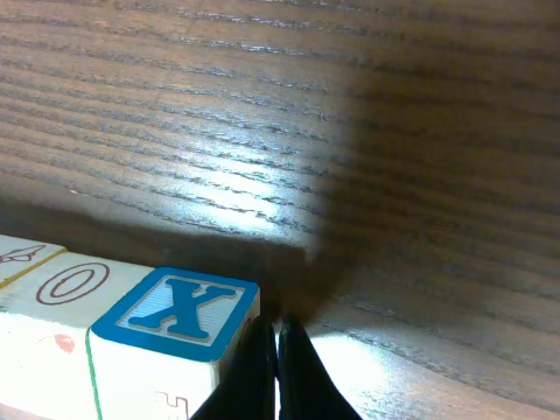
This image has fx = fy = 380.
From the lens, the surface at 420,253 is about 8.5 cm away.
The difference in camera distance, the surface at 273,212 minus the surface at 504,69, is 2.1 cm.
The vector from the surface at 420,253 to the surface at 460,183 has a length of 1.7 cm.
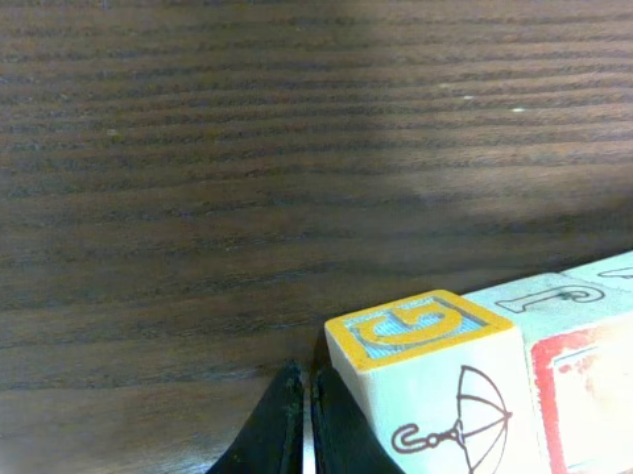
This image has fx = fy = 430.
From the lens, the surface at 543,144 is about 10.6 cm away.
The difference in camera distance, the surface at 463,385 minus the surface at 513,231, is -3.1 cm.
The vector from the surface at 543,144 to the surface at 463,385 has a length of 6.5 cm.
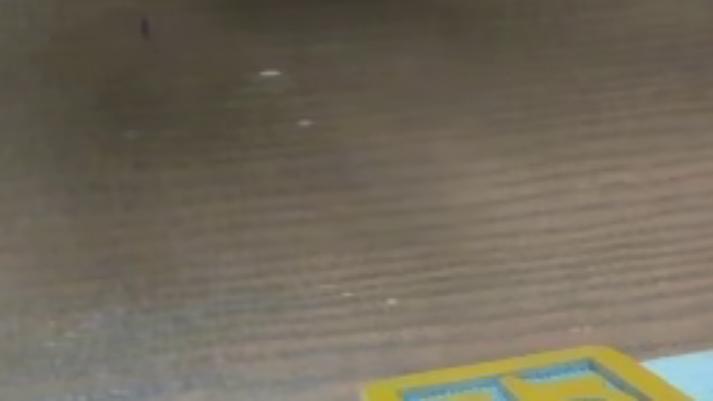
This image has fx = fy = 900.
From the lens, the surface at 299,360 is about 25.5 cm away.
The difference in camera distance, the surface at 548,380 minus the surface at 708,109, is -19.7 cm.
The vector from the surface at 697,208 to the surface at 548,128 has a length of 5.7 cm.
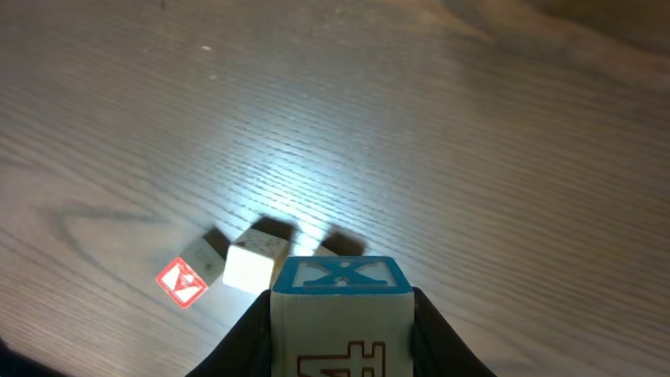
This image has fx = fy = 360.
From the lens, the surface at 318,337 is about 7.7 cm away.
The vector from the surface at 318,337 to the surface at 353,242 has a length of 16.9 cm.
